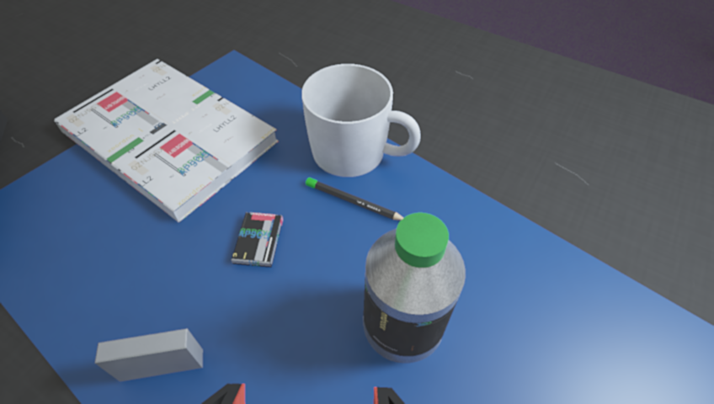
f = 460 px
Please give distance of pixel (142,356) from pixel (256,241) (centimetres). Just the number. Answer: 12.7
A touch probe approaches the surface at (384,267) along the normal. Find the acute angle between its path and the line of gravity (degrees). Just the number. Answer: 54
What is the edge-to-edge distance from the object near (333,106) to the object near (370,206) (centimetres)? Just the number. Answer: 1.7
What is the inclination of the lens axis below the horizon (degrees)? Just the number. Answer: 53
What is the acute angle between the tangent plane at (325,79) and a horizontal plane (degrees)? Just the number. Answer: 89
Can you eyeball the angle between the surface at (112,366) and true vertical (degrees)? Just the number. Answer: 0
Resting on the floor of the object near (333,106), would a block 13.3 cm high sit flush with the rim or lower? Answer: No.
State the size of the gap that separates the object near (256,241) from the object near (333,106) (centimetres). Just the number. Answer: 6.9
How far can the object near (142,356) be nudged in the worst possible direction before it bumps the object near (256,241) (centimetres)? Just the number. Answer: 7.5
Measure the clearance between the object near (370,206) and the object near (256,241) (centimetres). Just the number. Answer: 4.3
